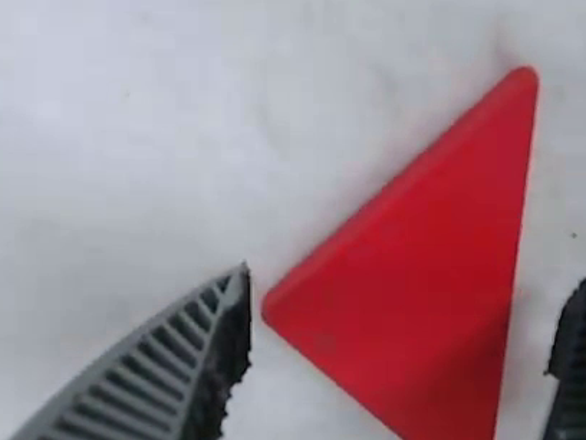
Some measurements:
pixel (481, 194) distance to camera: 12 cm
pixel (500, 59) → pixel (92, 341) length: 10 cm
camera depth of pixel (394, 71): 12 cm
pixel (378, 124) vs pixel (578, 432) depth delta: 3 cm
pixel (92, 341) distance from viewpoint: 14 cm
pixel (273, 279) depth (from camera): 13 cm
